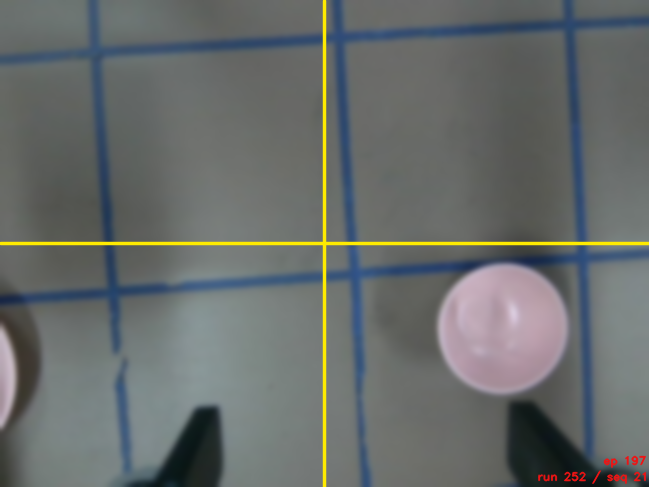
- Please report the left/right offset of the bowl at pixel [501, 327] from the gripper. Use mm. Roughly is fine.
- right 162 millimetres
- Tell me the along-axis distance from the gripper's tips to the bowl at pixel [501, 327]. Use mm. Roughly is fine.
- 313 millimetres
